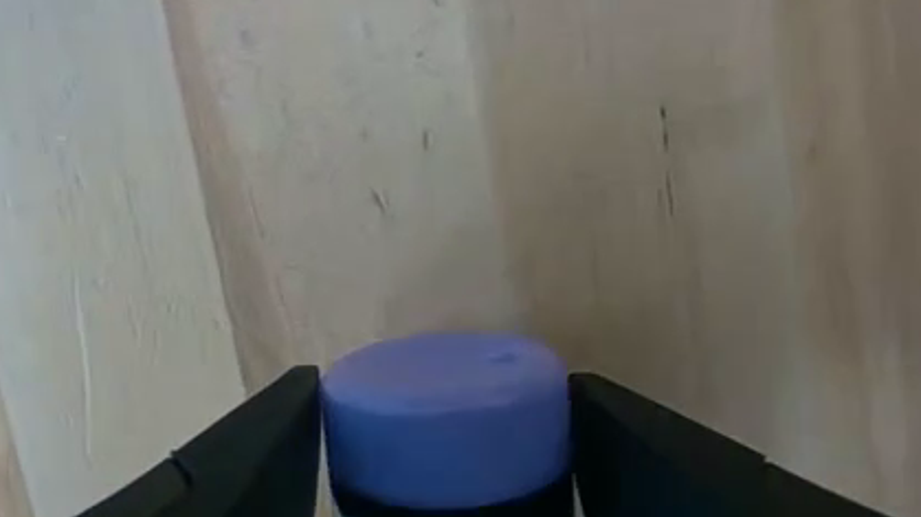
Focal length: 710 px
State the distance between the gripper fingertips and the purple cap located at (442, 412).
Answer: 2.4 centimetres
